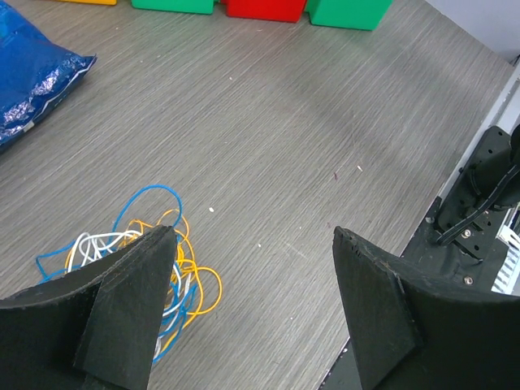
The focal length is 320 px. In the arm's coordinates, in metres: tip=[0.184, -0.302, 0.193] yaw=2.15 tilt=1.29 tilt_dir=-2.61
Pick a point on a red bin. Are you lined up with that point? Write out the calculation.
Red bin: pixel (284, 12)
Where the gripper would land, going straight down: (223, 287)
Gap right in the image ~ 0.063 m
Gap up in the image ~ 0.358 m
Image right, in the arm's axes = (cos(yaw), sin(yaw)) = (cos(2.15), sin(2.15)) = (-0.547, 0.837)
Image up, in the arm's axes = (-sin(yaw), cos(yaw)) = (-0.837, -0.547)
Move = gap right * image right + gap up * image up = 0.063 * (-0.547, 0.837) + 0.358 * (-0.837, -0.547) = (-0.334, -0.143) m
New position = tip + move = (0.184, -0.302) + (-0.334, -0.143) = (-0.150, -0.445) m
Distance to move = sqrt((-0.334)**2 + (-0.143)**2) = 0.363 m
Lined up (within 0.02 m)? 0.363 >= 0.02, so no
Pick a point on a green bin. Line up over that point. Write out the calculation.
Green bin: pixel (345, 14)
Where the gripper would land, going straight down: (223, 287)
Gap right in the image ~ 0.149 m
Gap up in the image ~ 0.367 m
Image right, in the arm's axes = (cos(yaw), sin(yaw)) = (cos(2.15), sin(2.15)) = (-0.547, 0.837)
Image up, in the arm's axes = (-sin(yaw), cos(yaw)) = (-0.837, -0.547)
Move = gap right * image right + gap up * image up = 0.149 * (-0.547, 0.837) + 0.367 * (-0.837, -0.547) = (-0.389, -0.076) m
New position = tip + move = (0.184, -0.302) + (-0.389, -0.076) = (-0.205, -0.378) m
Distance to move = sqrt((-0.389)**2 + (-0.076)**2) = 0.396 m
Already lined up (within 0.02 m)? 0.396 >= 0.02, so no
